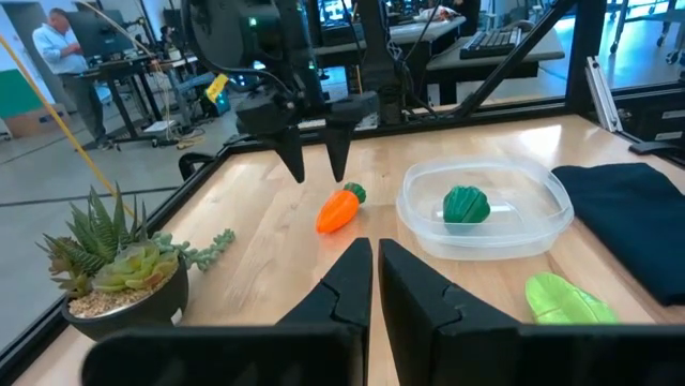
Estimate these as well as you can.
If this picture were rotated 180 degrees, would the potted plant at <124, 284> end up to the left or right of the carrot at <340, 207>? Answer: right
From the camera's spot, on which side of the potted plant at <124, 284> should I tell someone to look for the carrot at <340, 207>, left or right? Answer: right
If the two were slid sideways, each keeping its distance from the camera, until they overlapped in the picture, which of the carrot at <340, 207> or the potted plant at <124, 284> would be on top? Answer: the potted plant
